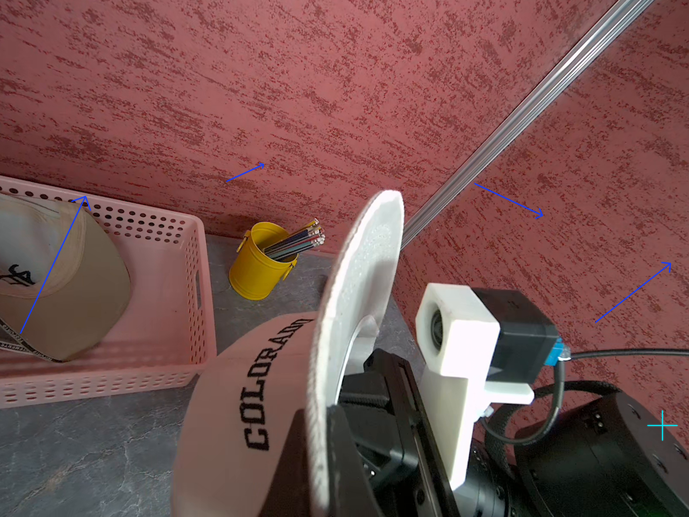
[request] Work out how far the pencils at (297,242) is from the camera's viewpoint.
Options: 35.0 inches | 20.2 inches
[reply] 20.2 inches
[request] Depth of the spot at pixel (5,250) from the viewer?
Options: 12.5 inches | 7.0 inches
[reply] 12.5 inches
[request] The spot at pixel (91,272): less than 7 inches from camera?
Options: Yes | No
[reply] No
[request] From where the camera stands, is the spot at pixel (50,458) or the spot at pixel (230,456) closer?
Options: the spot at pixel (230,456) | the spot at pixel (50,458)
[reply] the spot at pixel (230,456)
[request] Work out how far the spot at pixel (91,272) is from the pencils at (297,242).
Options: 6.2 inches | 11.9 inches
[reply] 11.9 inches
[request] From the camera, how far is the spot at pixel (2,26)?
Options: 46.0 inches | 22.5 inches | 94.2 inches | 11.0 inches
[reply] 11.0 inches
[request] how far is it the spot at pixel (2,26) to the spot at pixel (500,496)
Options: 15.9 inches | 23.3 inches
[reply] 23.3 inches
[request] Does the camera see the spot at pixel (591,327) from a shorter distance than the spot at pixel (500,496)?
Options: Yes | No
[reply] No
